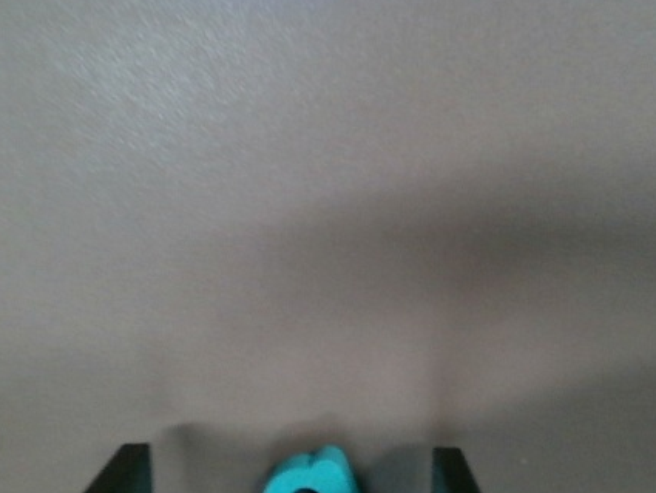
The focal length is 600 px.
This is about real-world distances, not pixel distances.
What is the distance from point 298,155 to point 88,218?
0.190 feet

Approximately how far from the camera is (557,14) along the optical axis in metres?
0.141

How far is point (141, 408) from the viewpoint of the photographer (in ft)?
0.536

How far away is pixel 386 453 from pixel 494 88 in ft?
0.323

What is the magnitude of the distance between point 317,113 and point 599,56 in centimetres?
6.9

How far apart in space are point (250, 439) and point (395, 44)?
4.32 inches

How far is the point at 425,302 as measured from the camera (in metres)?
0.153

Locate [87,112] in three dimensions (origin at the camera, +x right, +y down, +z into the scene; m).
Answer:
(-0.061, -0.034, 0.153)

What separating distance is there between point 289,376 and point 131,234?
0.183ft

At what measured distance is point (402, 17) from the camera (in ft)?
0.471

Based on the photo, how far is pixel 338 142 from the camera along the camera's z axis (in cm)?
14.9

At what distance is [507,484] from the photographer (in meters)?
0.158

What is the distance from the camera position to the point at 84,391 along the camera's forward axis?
0.538 feet

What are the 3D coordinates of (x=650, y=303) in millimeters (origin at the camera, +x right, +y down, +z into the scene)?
(81, 14, 149)

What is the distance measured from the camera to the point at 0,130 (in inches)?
6.11

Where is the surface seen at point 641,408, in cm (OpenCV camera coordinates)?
(8.1, 4.2, 15.3)

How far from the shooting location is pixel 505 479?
0.520 feet

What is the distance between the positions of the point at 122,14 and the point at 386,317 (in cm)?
10.1
